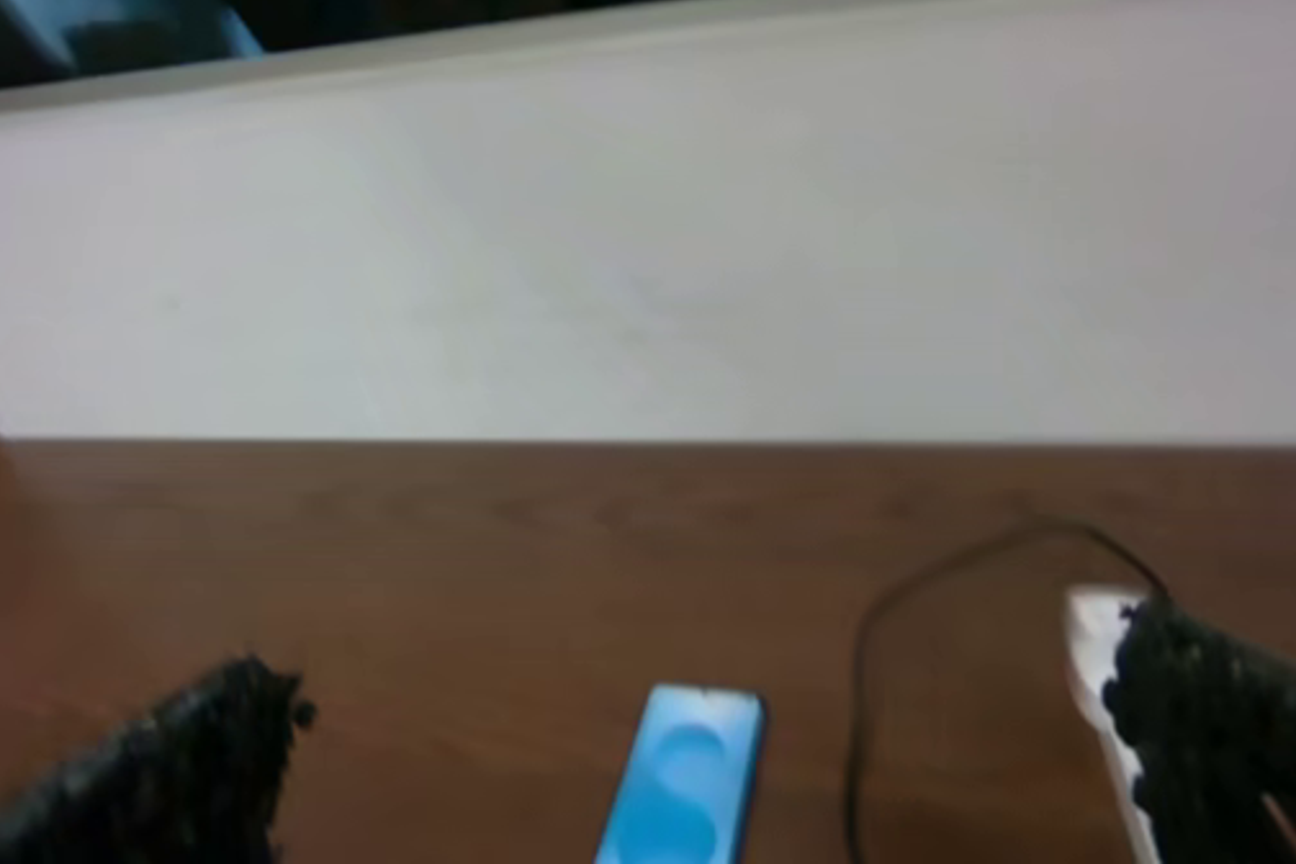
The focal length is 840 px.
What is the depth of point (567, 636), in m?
0.58
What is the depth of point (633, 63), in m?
0.61
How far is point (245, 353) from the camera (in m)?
0.84
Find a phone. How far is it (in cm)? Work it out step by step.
Pixel: (687, 777)
Endpoints: (625, 768), (748, 793)
Span in pixels = sqrt((748 - 625)^2 + (793 - 768)^2) = 126 px
Real span: about 7.3 cm
Depth = focal length * real span / span in pixels = 840 * 7.3 / 126 = 48.7 cm
